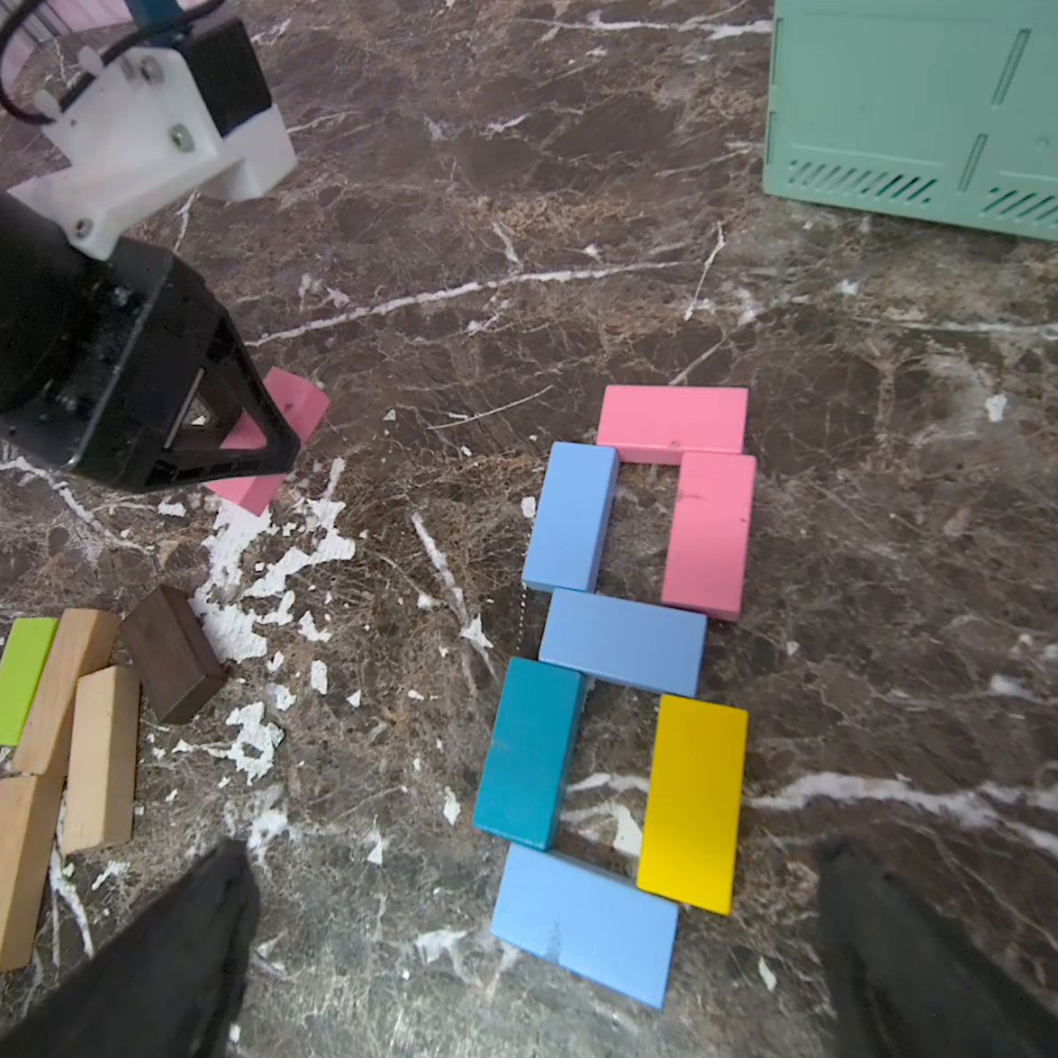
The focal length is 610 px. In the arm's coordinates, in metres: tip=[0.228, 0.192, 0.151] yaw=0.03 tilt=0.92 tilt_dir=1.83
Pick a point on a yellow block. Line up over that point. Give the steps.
Yellow block: pixel (691, 804)
Going straight down, the gripper lands at: (641, 850)
Gap right in the image ≈ 0.017 m
Gap up in the image ≈ 0.013 m
Image right, in the arm's axes = (cos(yaw), sin(yaw)) = (cos(0.03), sin(0.03)) = (1.000, 0.030)
Image up, in the arm's axes = (-sin(yaw), cos(yaw)) = (-0.030, 1.000)
Move = gap right × image right + gap up × image up = 0.017 × (1.000, 0.030) + 0.013 × (-0.030, 1.000) = (0.017, 0.014) m
New position = tip + move = (0.228, 0.192) + (0.017, 0.014) = (0.245, 0.206) m
Distance to move = √(0.017² + 0.014²) = 0.022 m
Lined up before moving (within 0.02 m)? 0.022 ≥ 0.02, so no
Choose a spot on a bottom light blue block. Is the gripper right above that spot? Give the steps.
Bottom light blue block: pixel (571, 913)
Going straight down, the gripper lands at: (641, 850)
Gap right in the image ≈ -0.026 m
Gap up in the image ≈ -0.018 m
Image right, in the arm's axes = (cos(yaw), sin(yaw)) = (cos(0.03), sin(0.03)) = (1.000, 0.030)
Image up, in the arm's axes = (-sin(yaw), cos(yaw)) = (-0.030, 1.000)
Move = gap right × image right + gap up × image up = -0.026 × (1.000, 0.030) + (-0.018) × (-0.030, 1.000) = (-0.025, -0.019) m
New position = tip + move = (0.228, 0.192) + (-0.025, -0.019) = (0.203, 0.173) m
Distance to move = √((-0.025)² + (-0.019)²) = 0.031 m
Lined up (within 0.02 m)? 0.031 ≥ 0.02, so no
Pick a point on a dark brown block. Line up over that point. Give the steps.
Dark brown block: pixel (181, 669)
Going straight down, the gripper lands at: (641, 850)
Gap right in the image ≈ -0.209 m
Gap up in the image ≈ 0.067 m
Image right, in the arm's axes = (cos(yaw), sin(yaw)) = (cos(0.03), sin(0.03)) = (1.000, 0.030)
Image up, in the arm's axes = (-sin(yaw), cos(yaw)) = (-0.030, 1.000)
Move = gap right × image right + gap up × image up = -0.209 × (1.000, 0.030) + 0.067 × (-0.030, 1.000) = (-0.211, 0.061) m
New position = tip + move = (0.228, 0.192) + (-0.211, 0.061) = (0.017, 0.253) m
Distance to move = √((-0.211)² + 0.061²) = 0.220 m
Lined up before moving (within 0.02 m)? 0.220 ≥ 0.02, so no
